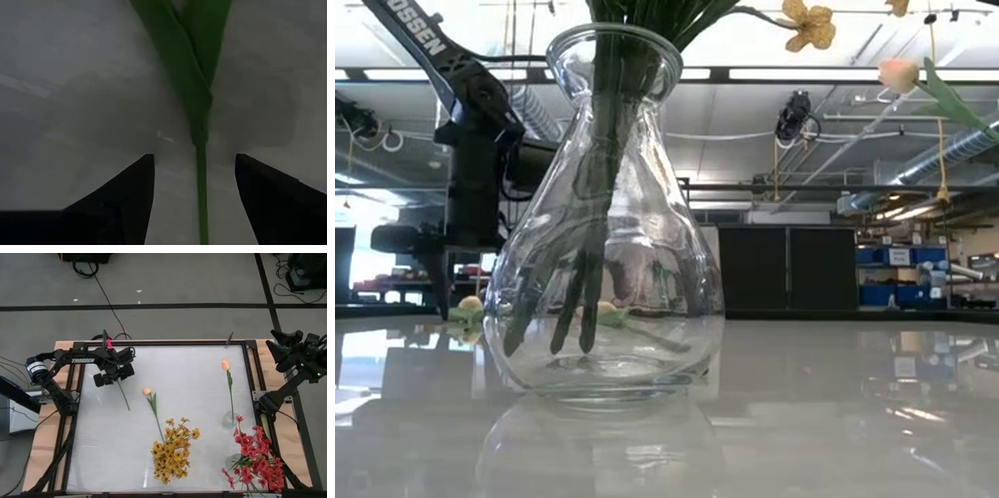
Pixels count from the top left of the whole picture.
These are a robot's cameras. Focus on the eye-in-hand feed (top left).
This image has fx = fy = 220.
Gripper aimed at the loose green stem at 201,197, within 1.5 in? Yes
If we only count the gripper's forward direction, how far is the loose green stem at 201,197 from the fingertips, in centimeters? Approx. 0.7 cm.
